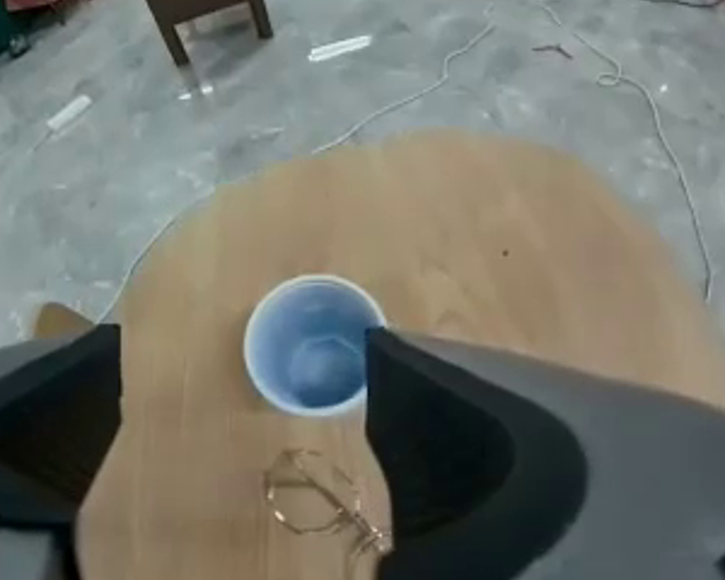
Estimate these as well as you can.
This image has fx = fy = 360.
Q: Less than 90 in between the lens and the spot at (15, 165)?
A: Yes.
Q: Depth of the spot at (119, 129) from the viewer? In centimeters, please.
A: ~104.3 cm.
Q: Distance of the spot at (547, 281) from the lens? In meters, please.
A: ~0.296 m.
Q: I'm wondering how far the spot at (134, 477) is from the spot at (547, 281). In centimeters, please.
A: ~33.7 cm.
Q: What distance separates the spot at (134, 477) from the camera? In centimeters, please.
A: ~24.1 cm.
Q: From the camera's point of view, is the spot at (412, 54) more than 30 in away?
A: Yes.
